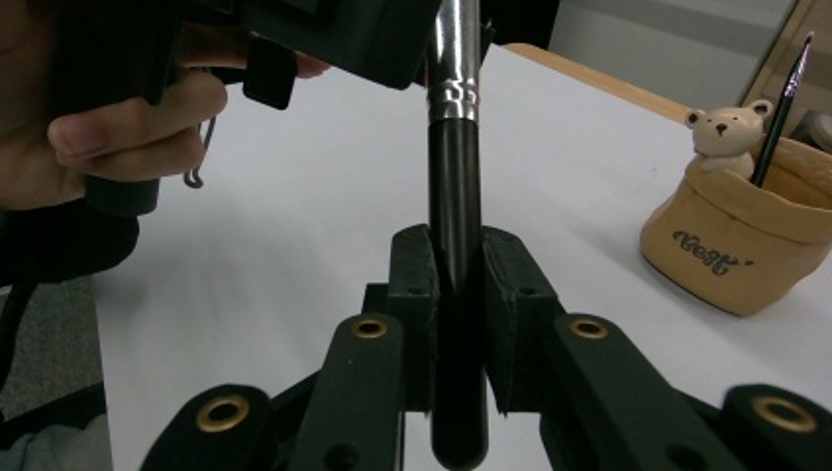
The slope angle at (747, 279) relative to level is 87°.
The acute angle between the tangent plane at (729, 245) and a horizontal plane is 85°.
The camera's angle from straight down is 49°.
